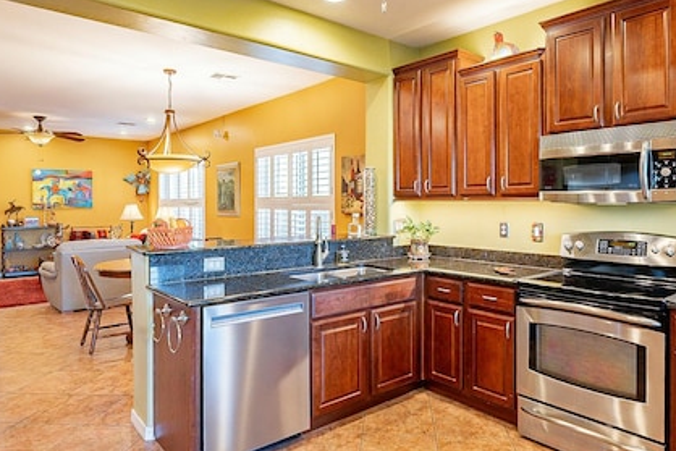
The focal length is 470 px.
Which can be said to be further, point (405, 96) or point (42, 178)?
point (42, 178)

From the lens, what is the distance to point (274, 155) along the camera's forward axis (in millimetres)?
6638

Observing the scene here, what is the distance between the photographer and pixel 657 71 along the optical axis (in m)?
2.48

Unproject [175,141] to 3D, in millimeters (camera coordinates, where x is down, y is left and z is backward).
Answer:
(-1692, 3202, -9543)

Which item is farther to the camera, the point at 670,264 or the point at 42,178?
the point at 42,178

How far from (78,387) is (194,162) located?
2384 millimetres

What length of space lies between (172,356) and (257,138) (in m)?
4.79

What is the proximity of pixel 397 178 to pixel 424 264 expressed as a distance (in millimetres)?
867

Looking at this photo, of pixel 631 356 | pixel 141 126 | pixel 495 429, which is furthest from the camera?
pixel 141 126

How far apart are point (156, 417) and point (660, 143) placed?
331 centimetres

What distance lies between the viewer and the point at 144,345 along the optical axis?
3021mm

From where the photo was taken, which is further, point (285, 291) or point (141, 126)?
point (141, 126)

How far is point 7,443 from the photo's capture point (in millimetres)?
3030

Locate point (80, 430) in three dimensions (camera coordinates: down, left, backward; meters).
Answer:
(1.29, 1.62, -3.18)

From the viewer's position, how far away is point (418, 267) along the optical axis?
11.8ft

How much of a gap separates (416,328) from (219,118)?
5941mm

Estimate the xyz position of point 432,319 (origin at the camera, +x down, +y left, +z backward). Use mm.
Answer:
(681, -701, -3461)

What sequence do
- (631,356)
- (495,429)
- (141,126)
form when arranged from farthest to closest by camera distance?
(141,126), (495,429), (631,356)

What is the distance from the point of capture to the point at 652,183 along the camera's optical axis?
98.7 inches

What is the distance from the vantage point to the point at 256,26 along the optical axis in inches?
129

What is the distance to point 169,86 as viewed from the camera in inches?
234

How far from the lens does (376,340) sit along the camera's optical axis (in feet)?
10.7

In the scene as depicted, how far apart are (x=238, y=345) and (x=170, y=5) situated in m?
2.06
